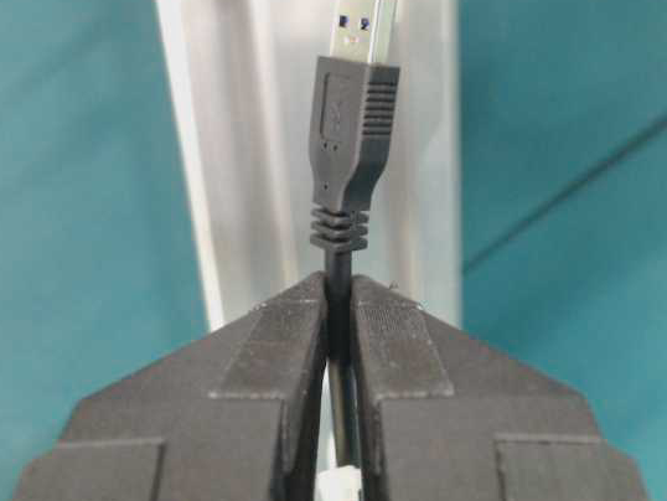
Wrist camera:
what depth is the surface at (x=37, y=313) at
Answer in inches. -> 8in from the camera.
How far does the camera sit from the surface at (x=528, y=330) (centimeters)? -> Its depth is about 24cm.
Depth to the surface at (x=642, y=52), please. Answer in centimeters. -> Around 21cm.
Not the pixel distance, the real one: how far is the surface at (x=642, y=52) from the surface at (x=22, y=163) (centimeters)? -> I'd say 16cm.
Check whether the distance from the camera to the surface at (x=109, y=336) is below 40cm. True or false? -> true
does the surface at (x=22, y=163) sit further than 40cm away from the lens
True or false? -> false
